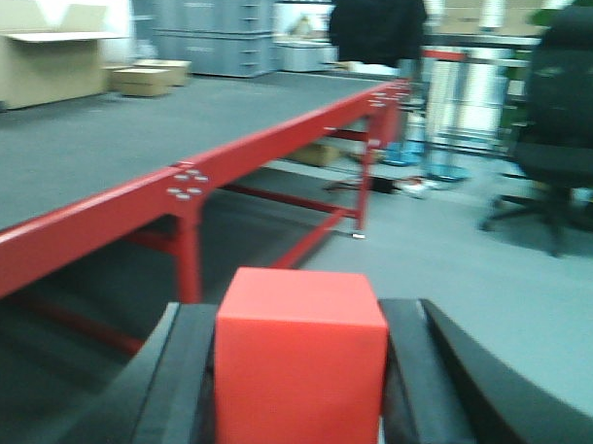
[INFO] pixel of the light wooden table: Light wooden table not visible.
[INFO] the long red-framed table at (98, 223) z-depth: 0.9 m.
